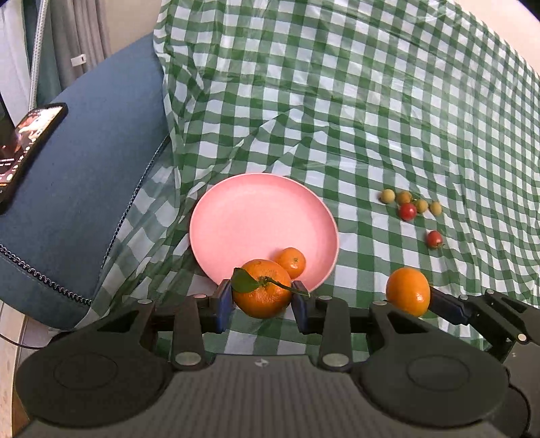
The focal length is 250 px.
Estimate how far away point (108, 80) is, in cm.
27.3
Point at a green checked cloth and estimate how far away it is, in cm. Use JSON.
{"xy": [353, 99], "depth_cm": 51.0}
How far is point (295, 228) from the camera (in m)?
0.357
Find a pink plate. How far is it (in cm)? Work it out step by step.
Position in the image: (250, 216)
Edges: (190, 224), (337, 236)
Span in pixels = √((337 − 190)² + (236 − 224)²) = 147 px
True span ≈ 19.8 cm
Distance from the camera = focal length × true span ÷ span in pixels = 250 × 19.8 ÷ 147 = 33.7 cm
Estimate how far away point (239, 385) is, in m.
0.050
